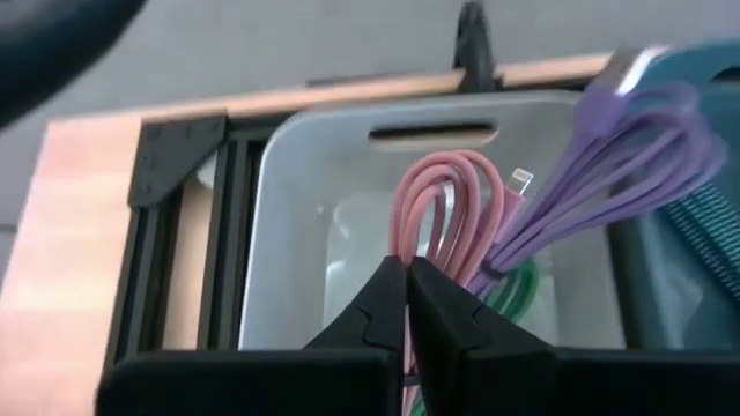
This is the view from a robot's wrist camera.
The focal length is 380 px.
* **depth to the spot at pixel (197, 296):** 22.4 centimetres.
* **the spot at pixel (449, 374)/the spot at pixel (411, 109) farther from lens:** The spot at pixel (411, 109).
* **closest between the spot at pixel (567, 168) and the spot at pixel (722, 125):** The spot at pixel (567, 168).
